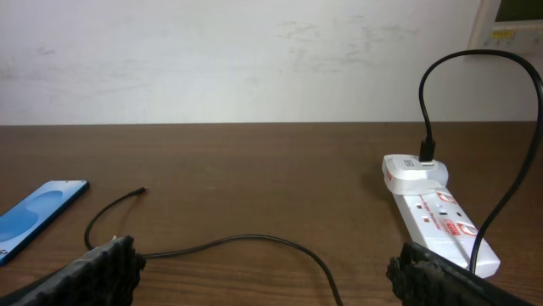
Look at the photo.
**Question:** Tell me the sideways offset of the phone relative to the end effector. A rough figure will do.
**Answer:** 33 cm left

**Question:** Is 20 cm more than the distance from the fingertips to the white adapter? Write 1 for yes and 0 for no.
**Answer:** 0

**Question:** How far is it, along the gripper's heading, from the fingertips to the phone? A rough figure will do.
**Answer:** 23 cm

